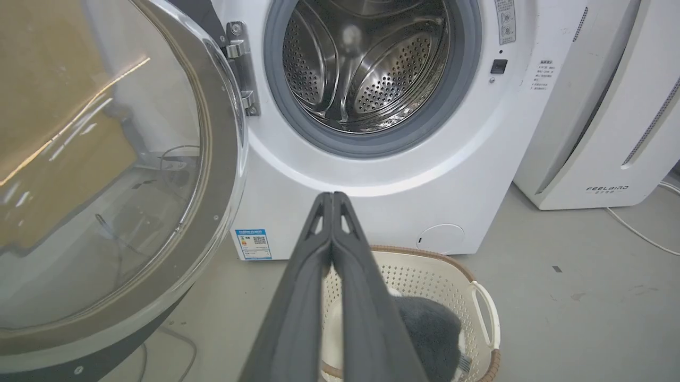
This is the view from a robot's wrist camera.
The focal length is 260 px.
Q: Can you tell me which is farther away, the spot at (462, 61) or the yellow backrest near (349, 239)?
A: I don't see the yellow backrest anywhere in the frame.
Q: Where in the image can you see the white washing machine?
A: (404, 180)
